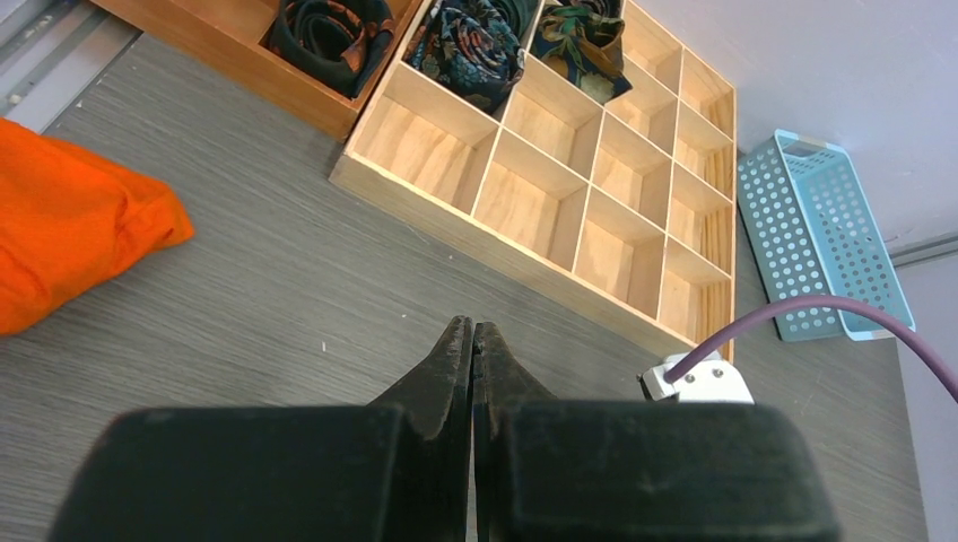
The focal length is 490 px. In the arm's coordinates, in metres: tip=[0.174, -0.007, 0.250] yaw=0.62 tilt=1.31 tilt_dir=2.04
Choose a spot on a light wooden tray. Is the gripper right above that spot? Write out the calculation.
Light wooden tray: at (576, 191)
Spot straight below the gripper: (306, 413)
Gap right in the image: about 0.230 m
Gap up in the image: about 0.230 m
Image right, in the arm's axes = (cos(yaw), sin(yaw)) = (cos(0.62), sin(0.62)) = (0.814, 0.581)
Image up, in the arm's axes = (-sin(yaw), cos(yaw)) = (-0.581, 0.814)
Move = gap right * image right + gap up * image up = 0.230 * (0.814, 0.581) + 0.230 * (-0.581, 0.814) = (0.054, 0.321) m
Goal = tip + move = (0.174, -0.007) + (0.054, 0.321) = (0.228, 0.314) m
Length of the move = sqrt(0.054^2 + 0.321^2) = 0.326 m
Lined up (within 0.02 m)? 0.326 >= 0.02, so no
